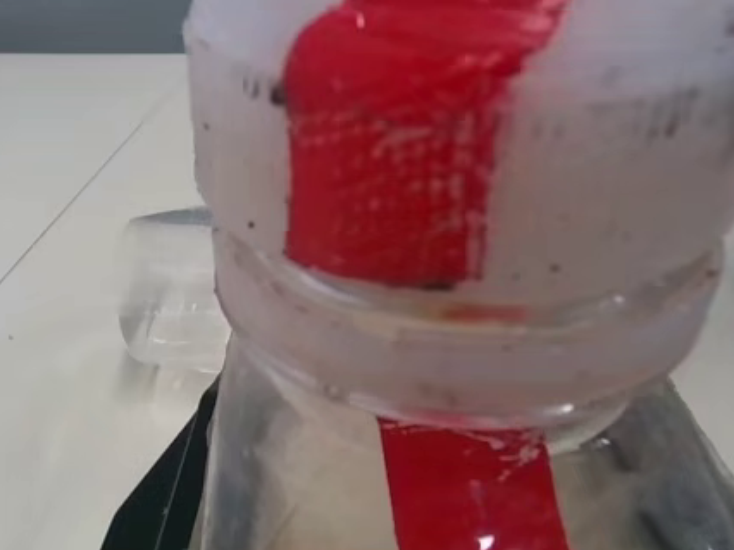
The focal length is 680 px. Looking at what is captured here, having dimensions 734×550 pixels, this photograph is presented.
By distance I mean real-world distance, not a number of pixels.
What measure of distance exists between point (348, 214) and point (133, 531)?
0.123ft

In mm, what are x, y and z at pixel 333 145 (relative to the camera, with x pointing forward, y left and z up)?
(65, 3, 12)

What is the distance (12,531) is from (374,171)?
8.21 inches

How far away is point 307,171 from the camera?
0.067m

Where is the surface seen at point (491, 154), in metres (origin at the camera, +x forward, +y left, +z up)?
(0.064, -0.012, 0.011)

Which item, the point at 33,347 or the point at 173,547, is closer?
the point at 173,547

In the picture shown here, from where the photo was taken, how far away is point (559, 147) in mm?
65

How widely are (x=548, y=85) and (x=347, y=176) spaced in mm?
20

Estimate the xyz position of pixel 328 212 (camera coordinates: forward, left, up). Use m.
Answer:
(0.068, 0.004, 0.006)

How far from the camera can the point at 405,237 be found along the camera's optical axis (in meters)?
0.067

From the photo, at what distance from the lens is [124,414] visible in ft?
0.825

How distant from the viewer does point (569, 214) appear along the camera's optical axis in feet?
0.222

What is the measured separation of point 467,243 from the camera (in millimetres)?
67

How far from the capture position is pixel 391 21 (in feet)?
0.212

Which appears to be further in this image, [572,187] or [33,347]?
[33,347]

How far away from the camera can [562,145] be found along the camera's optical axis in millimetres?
65

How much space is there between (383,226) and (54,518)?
0.658ft

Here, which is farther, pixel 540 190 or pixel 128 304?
pixel 128 304

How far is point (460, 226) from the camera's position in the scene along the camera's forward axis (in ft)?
0.218

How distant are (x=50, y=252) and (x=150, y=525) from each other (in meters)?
0.315
